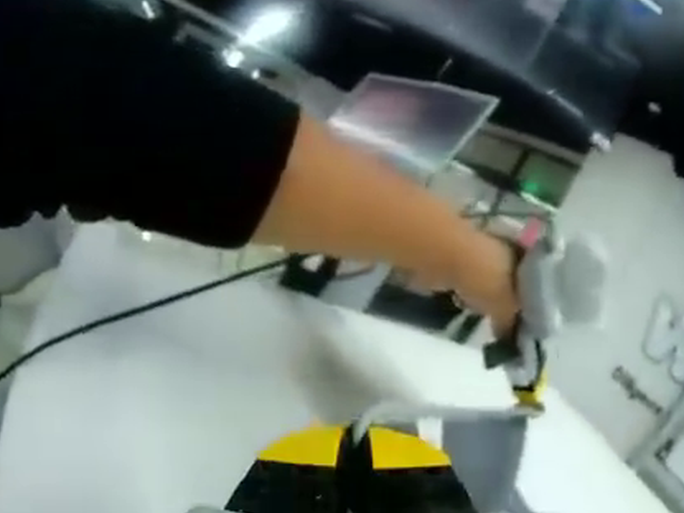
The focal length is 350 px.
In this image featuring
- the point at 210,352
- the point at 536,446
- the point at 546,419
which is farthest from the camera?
the point at 546,419

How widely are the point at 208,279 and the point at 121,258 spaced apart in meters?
0.110

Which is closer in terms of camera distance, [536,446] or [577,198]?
[536,446]

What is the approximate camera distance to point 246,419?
0.233m

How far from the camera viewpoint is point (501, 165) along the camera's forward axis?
366.1 cm

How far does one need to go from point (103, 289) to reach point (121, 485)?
186 mm

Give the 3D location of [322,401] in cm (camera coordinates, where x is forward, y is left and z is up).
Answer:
(30.9, 1.9, -13.6)

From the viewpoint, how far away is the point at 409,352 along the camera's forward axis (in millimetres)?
554

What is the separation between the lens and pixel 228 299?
1.253 feet

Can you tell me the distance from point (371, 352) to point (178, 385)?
0.986ft

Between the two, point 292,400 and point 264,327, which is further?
point 264,327

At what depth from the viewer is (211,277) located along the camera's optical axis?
39.8 cm

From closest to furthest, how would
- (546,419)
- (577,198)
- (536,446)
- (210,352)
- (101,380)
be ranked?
(101,380) → (210,352) → (536,446) → (546,419) → (577,198)

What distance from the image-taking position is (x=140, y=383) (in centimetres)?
19.9

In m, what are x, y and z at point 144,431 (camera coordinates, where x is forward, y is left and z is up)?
(0.167, 0.120, -0.105)

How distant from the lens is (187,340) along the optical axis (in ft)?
0.895

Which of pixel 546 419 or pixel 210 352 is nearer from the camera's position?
pixel 210 352

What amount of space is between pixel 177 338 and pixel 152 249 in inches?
6.03

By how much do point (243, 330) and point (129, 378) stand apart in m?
0.152

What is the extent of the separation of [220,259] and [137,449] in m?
0.325

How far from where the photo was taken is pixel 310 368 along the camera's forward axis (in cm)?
35.1

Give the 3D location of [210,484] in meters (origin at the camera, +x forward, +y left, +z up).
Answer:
(0.163, 0.078, -0.133)

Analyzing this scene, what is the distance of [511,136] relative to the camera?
364.0 cm
